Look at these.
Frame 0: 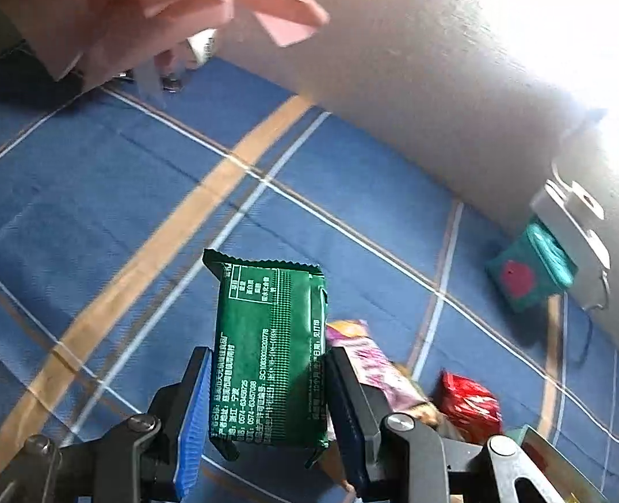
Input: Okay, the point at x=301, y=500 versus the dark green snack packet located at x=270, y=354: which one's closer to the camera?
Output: The dark green snack packet located at x=270, y=354.
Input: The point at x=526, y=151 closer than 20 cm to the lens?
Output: No.
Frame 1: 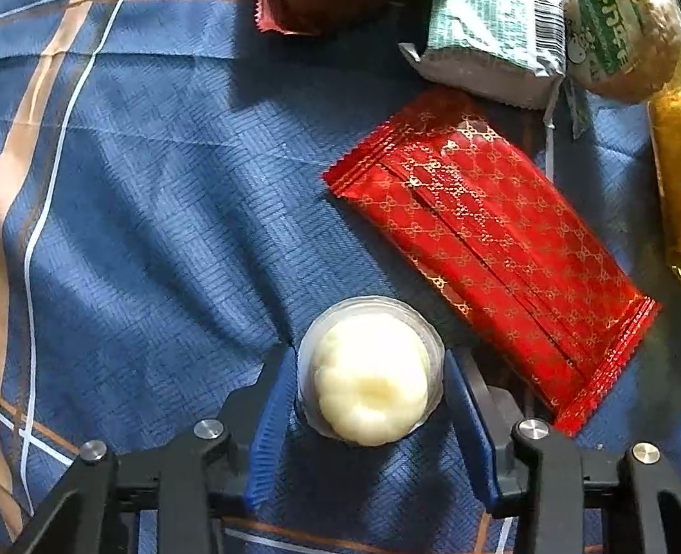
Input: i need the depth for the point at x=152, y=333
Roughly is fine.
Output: About 13 cm.
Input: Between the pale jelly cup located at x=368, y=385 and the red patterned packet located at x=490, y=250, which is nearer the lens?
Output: The pale jelly cup.
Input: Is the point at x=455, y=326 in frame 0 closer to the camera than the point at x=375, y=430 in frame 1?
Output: No.
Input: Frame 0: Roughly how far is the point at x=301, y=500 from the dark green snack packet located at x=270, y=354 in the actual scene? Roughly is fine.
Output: About 16 cm.
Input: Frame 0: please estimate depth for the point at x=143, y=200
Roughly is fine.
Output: About 27 cm.
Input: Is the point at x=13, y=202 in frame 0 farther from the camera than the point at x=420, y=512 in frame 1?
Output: Yes.
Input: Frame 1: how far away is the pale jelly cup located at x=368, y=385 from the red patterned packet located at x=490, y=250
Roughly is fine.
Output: About 6 cm.
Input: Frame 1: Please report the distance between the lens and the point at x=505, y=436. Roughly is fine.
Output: About 7 cm.
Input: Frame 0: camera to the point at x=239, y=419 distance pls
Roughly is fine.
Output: About 10 cm.
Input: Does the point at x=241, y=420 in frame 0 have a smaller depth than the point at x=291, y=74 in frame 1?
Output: Yes.
